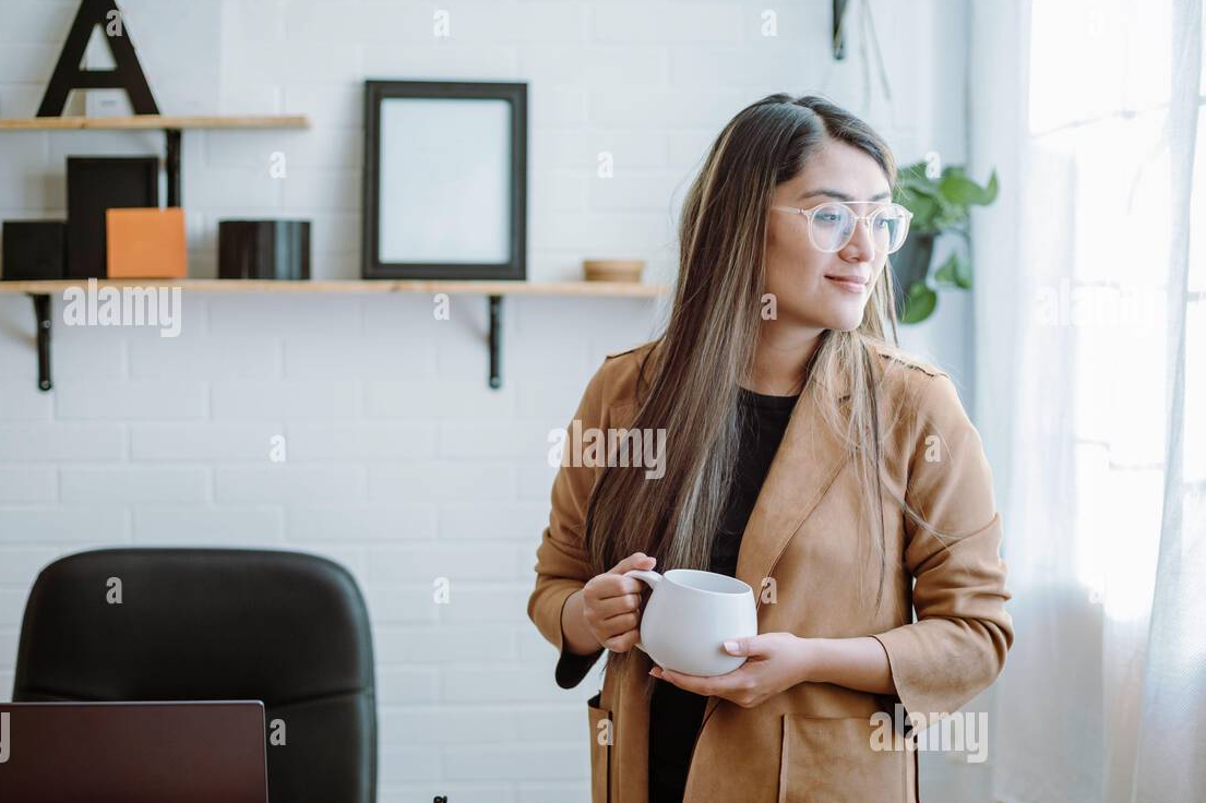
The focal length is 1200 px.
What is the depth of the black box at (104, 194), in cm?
242.4
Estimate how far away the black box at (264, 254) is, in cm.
237.1
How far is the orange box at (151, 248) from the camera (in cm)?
237.1
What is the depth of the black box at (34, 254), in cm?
240.2
